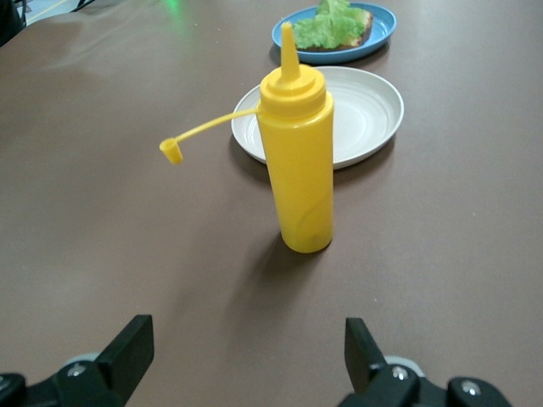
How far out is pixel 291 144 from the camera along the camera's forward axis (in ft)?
0.655

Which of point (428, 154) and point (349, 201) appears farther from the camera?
point (428, 154)

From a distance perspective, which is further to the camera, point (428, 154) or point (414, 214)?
point (428, 154)

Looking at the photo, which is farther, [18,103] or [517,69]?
[18,103]

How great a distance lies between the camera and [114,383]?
114 mm

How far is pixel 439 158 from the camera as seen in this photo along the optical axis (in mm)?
337

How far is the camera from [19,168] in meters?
0.440

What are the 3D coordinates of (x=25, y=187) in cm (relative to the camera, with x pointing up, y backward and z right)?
(2.2, -41.0, -31.4)

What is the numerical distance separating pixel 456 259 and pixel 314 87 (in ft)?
0.598

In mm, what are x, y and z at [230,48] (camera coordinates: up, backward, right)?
(285, -594, -79)

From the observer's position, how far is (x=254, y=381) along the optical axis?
225mm

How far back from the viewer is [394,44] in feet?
1.685

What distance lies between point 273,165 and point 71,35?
82.4 centimetres

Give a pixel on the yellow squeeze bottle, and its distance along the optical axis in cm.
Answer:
(297, 161), 20.9 cm

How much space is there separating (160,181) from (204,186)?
2.30 inches

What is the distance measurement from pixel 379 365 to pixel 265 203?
0.232 metres

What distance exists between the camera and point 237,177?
364 mm

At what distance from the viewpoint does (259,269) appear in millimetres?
283
